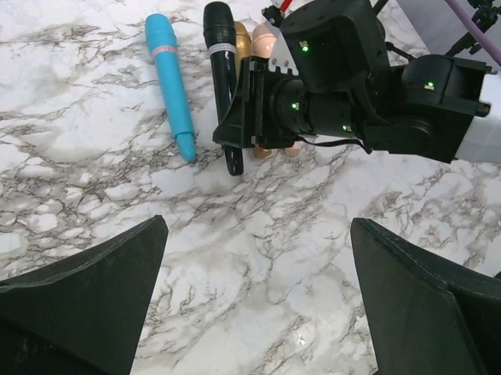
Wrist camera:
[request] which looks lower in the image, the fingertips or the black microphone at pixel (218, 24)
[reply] the fingertips
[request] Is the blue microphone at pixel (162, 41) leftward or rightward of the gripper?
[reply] left
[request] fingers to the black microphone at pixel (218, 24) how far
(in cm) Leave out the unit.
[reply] 37.0
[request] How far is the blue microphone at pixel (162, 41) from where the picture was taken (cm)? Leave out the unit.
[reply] 49.0
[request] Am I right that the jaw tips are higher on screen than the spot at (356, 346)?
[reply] yes
